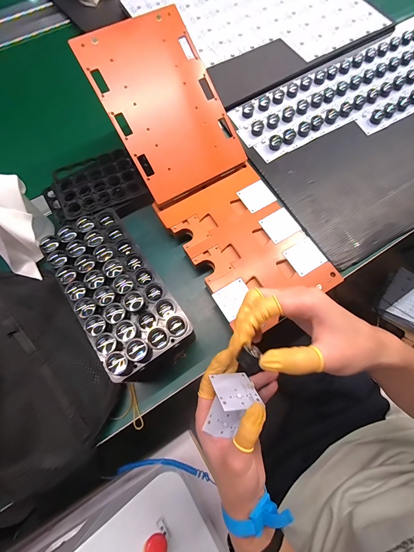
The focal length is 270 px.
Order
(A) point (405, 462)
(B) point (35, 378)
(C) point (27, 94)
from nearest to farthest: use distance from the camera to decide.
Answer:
(B) point (35, 378), (A) point (405, 462), (C) point (27, 94)

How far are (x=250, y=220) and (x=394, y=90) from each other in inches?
16.19

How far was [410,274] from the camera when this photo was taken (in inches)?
35.53

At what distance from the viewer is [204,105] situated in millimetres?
407

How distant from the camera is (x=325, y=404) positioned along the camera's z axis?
45.7 cm

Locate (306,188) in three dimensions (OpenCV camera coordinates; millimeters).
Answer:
(169, -148, 462)

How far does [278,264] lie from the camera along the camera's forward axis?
383mm

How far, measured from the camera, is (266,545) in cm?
27.0

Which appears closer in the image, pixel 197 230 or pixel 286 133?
pixel 197 230

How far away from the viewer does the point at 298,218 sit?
439 mm

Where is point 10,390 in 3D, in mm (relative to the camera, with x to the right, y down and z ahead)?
(-243, 142, 335)

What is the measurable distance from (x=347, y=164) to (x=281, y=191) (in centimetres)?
13.7

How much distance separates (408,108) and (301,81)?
204 mm

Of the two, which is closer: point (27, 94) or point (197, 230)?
point (197, 230)

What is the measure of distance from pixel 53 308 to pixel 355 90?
2.167ft

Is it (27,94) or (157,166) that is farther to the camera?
(27,94)

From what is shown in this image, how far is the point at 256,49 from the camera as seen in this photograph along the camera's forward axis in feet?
1.841

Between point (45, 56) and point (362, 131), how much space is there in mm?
733

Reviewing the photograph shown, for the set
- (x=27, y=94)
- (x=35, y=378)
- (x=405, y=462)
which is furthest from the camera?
(x=27, y=94)

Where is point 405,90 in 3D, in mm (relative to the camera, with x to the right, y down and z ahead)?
(382, -355, 526)

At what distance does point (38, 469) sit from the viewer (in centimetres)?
29.4

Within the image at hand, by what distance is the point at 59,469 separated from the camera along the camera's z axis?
30.5 centimetres

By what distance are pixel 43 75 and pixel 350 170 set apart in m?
0.754
